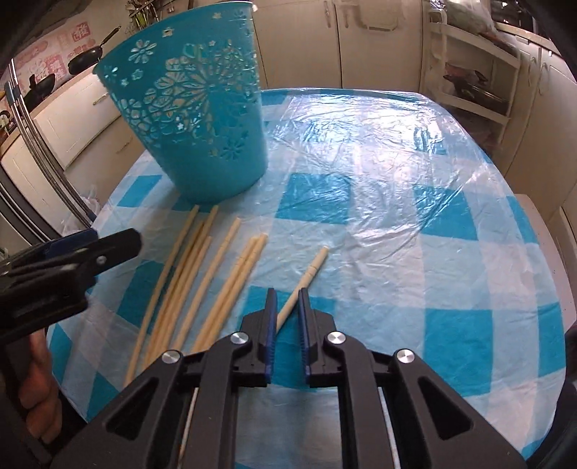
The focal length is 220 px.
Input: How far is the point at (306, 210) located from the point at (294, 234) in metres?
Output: 0.024 m
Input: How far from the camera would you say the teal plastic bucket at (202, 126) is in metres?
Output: 0.129 m
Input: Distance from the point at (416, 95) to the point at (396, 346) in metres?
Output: 0.384 m
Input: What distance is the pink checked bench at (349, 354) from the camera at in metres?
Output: I don't see the pink checked bench anywhere in the frame.
